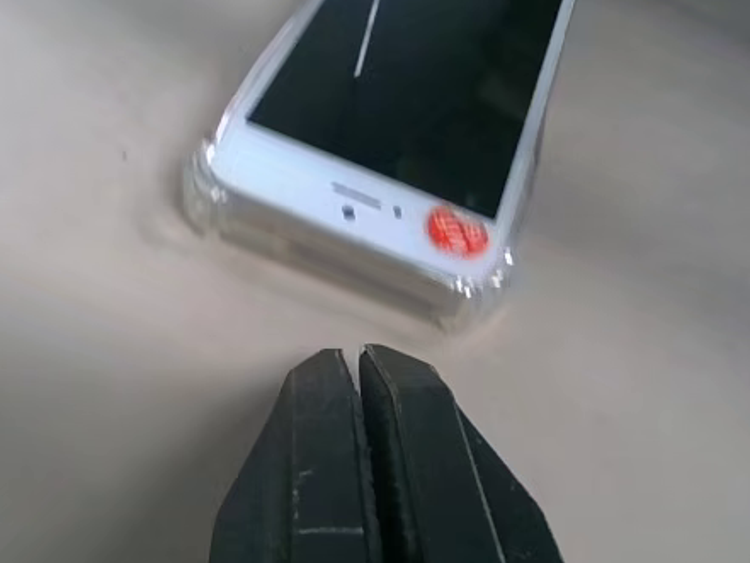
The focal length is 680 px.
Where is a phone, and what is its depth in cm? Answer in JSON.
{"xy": [369, 155], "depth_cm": 12.1}
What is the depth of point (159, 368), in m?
0.10
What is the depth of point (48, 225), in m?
0.11
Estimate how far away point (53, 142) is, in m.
0.12
